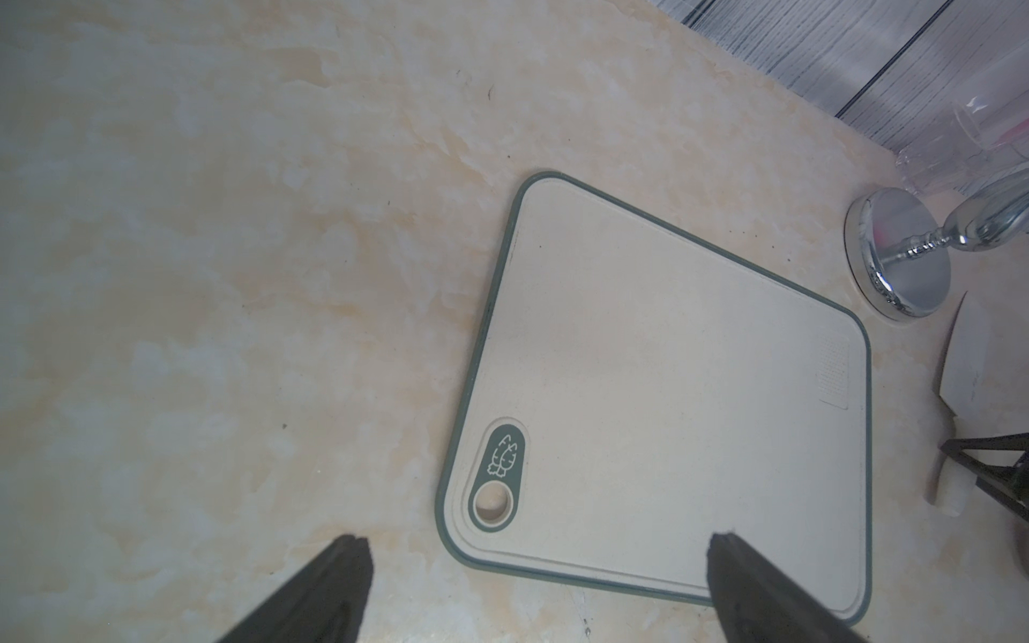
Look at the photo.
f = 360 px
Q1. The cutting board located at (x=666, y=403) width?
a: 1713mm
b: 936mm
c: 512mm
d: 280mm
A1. d

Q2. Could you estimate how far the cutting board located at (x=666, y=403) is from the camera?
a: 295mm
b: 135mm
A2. a

